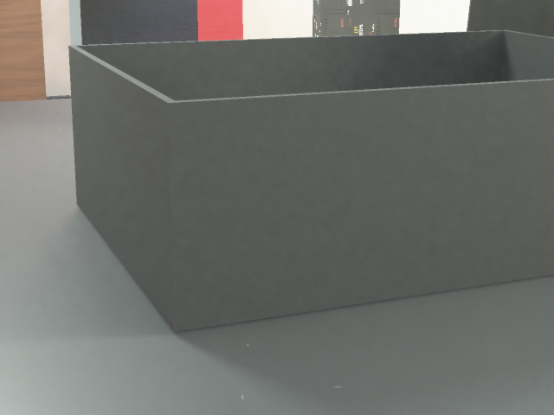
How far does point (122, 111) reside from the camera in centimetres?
55.1

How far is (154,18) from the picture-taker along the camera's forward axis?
2.098 meters

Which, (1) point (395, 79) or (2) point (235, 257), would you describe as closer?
(2) point (235, 257)

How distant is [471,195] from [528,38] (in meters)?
0.302

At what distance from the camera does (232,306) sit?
502mm

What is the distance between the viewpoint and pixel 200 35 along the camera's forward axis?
2.861 m

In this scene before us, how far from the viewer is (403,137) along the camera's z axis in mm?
515

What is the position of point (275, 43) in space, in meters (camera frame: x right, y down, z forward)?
(-0.001, -0.129, 0.746)

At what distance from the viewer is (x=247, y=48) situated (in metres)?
0.738

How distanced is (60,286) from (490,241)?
25.4cm

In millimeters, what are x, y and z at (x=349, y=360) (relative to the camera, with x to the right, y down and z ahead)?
(35, 75, 465)

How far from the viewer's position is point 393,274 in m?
0.536

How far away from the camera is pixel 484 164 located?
1.771 feet

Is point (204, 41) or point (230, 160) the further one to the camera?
point (204, 41)

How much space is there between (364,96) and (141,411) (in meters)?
0.201

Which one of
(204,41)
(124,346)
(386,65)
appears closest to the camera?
(124,346)

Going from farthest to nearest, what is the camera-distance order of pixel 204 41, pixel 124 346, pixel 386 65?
pixel 386 65 > pixel 204 41 > pixel 124 346

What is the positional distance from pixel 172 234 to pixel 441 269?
16.5 centimetres

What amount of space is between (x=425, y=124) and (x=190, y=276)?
152 mm

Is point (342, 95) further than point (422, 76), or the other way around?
point (422, 76)

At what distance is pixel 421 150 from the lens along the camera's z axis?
20.52 inches

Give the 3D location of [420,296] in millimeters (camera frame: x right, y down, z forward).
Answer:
(83, 52, 547)

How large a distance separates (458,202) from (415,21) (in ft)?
10.562
